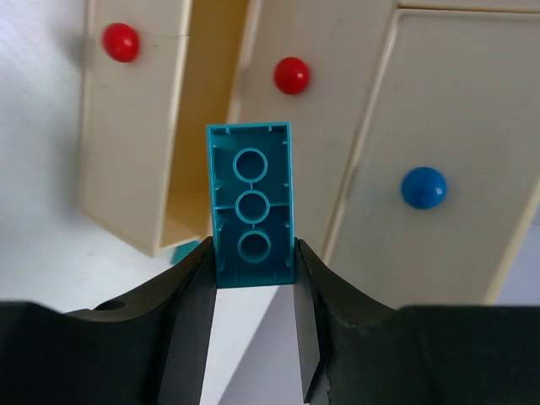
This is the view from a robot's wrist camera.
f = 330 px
Tell me how far it is between the blue-knob drawer at (423, 186) and the teal-blue lego at (251, 202). I need it in cm.
about 7.7 cm
Looking at this photo, what's the depth of the blue-knob drawer at (423, 186) (cm)?
about 14.5 cm
Where along the depth axis is the red knob at (120, 40), counting from the camera (cm)?
about 16.7 cm
Could you estimate how far the surface at (484, 218) is from the camera (cm)?
about 14.1 cm
